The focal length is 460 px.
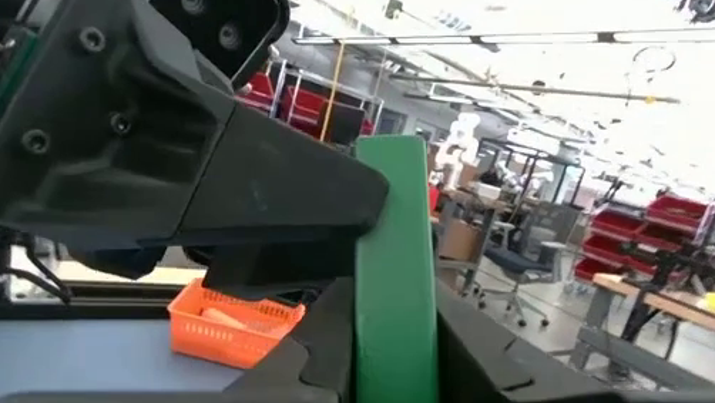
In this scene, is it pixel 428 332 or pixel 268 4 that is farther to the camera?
pixel 268 4

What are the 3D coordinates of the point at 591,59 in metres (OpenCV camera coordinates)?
(2.288, -1.392, 4.638)

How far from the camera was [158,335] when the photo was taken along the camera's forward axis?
536 millimetres

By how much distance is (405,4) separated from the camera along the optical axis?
4.926m

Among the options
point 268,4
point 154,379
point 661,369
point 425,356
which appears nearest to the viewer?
point 425,356

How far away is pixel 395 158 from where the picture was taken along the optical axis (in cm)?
9.4

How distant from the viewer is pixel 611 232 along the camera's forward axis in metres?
4.492

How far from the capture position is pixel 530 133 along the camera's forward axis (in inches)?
200.14

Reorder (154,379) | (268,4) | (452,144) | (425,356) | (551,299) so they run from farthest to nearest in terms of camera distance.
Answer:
(551,299) > (452,144) > (154,379) > (268,4) > (425,356)

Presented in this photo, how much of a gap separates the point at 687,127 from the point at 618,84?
72.8 cm

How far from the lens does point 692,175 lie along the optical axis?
14.726 feet

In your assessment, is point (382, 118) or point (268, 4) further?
point (382, 118)

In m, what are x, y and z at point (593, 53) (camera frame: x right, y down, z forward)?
(2.271, -1.429, 4.577)

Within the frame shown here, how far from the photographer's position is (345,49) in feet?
16.940

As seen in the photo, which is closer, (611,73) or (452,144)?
(452,144)

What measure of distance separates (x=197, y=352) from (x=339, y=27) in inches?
195.25

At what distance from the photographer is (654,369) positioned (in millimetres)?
2263

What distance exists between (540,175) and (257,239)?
508.5 cm

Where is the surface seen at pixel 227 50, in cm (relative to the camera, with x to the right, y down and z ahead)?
(-4.8, -5.5, 16.7)

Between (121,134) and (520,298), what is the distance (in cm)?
448.0

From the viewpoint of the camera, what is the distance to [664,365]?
7.376 feet

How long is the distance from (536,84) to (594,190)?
129.9 cm
